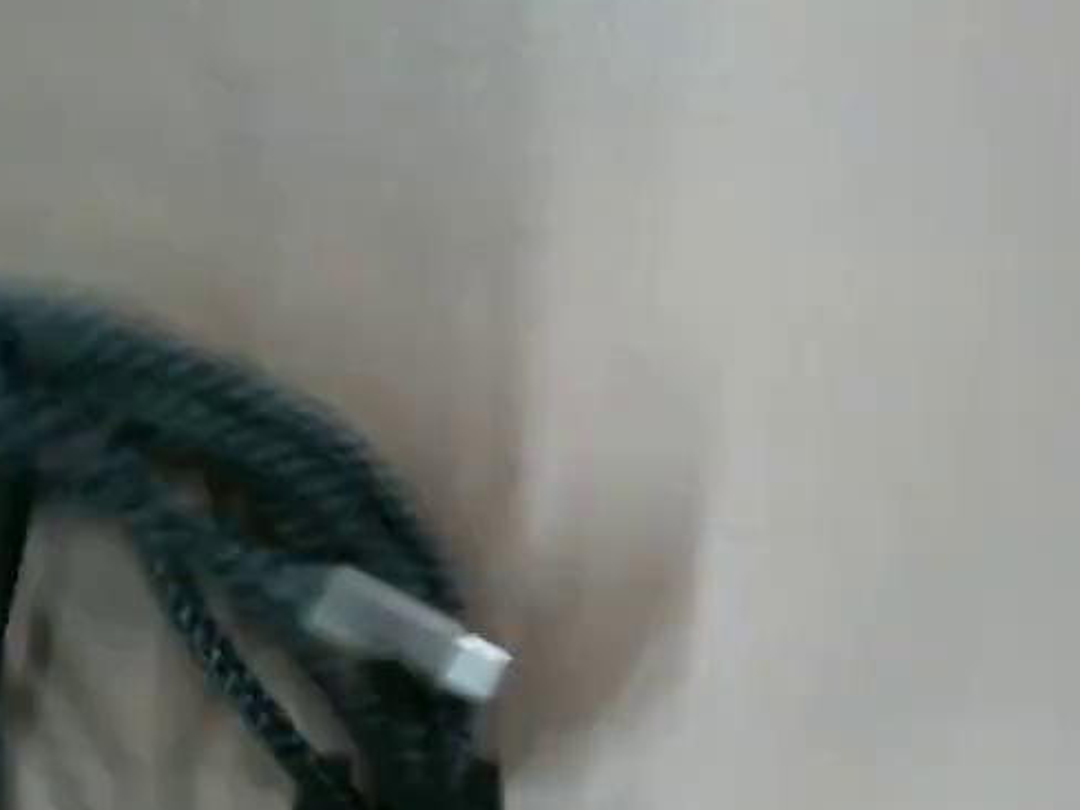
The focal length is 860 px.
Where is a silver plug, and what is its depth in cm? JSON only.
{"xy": [408, 629], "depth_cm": 11.9}
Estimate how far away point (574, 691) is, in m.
0.148
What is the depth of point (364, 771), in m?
0.128
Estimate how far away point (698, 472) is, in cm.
14.0
